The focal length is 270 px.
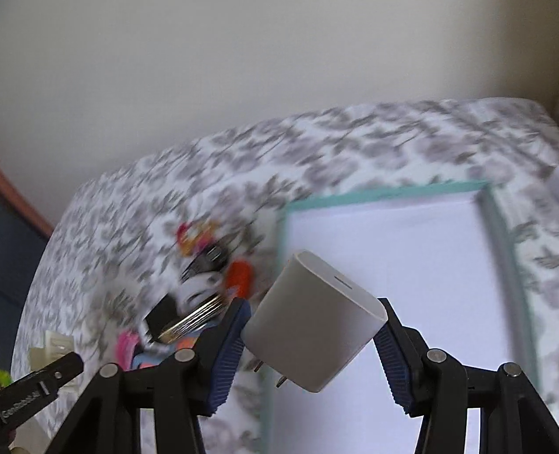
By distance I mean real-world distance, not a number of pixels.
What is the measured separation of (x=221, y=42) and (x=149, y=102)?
0.222 m

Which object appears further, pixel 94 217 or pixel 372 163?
pixel 94 217

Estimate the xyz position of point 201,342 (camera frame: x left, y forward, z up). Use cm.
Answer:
(2.8, 8.5, -3.9)

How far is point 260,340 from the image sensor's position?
9.4cm

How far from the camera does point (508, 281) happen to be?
0.186 m

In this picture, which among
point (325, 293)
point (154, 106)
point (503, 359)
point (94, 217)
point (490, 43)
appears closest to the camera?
point (325, 293)

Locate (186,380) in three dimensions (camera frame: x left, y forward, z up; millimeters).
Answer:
(29, 68, -45)

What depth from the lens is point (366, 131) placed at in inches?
14.75

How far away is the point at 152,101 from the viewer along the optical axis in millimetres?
501

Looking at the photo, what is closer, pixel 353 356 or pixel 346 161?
pixel 353 356

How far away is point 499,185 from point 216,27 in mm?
491

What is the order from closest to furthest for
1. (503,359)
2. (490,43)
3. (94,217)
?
1. (503,359)
2. (490,43)
3. (94,217)

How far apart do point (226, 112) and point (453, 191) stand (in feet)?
1.422

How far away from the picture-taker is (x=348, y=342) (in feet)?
0.275

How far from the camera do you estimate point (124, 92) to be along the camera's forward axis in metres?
0.487

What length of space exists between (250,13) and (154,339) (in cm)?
48.5

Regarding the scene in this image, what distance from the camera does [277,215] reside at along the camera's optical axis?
342 millimetres

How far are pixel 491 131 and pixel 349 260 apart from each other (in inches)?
11.88

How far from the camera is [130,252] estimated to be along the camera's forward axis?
16.54 inches

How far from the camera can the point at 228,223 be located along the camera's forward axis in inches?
14.35

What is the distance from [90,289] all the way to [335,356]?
50.9 centimetres

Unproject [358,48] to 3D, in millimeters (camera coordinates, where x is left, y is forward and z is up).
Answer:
(-119, 356, 291)

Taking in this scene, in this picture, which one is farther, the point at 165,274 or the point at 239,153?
the point at 239,153
